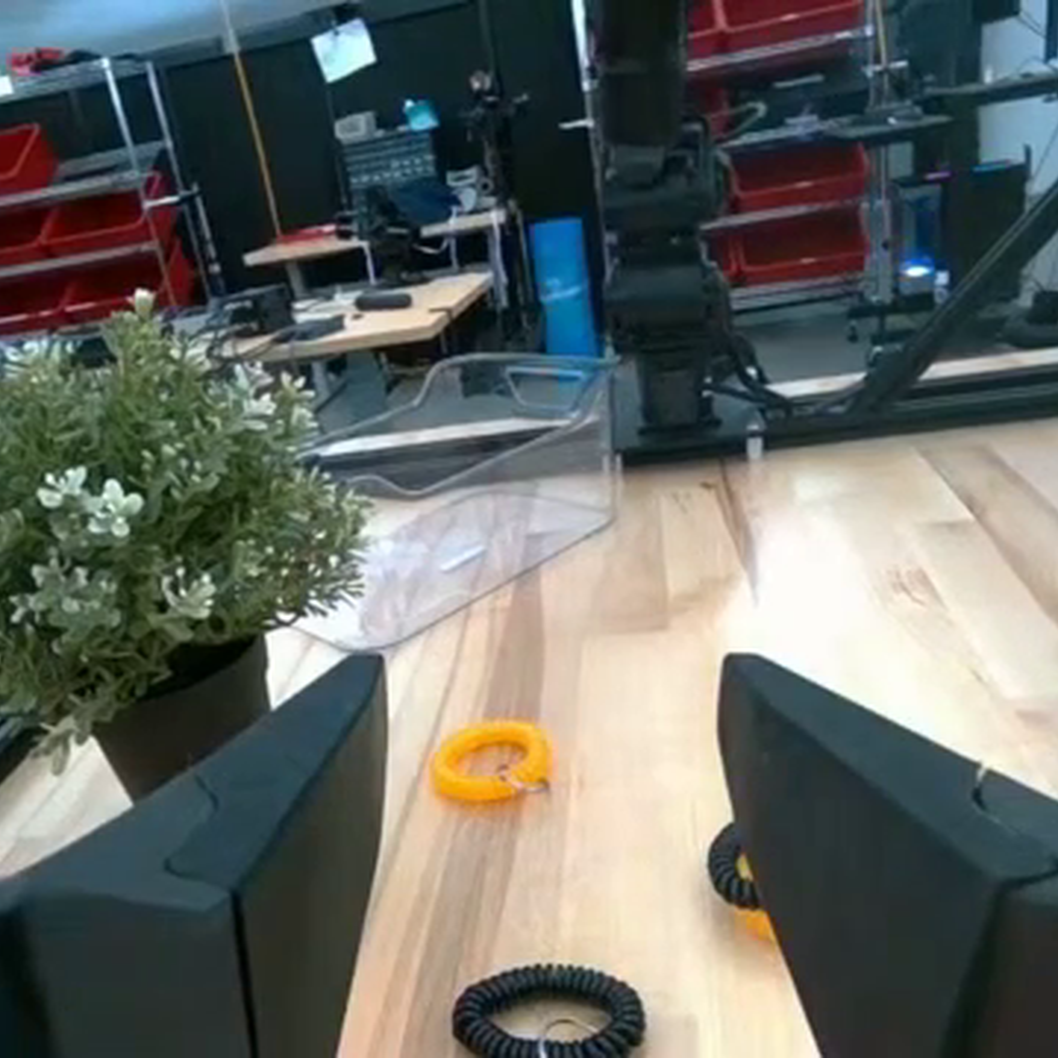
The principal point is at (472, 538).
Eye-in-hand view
Camera-frame coordinates of the plant (x right, y down, z forward), in cm? (-11.6, -0.2, 31.5)
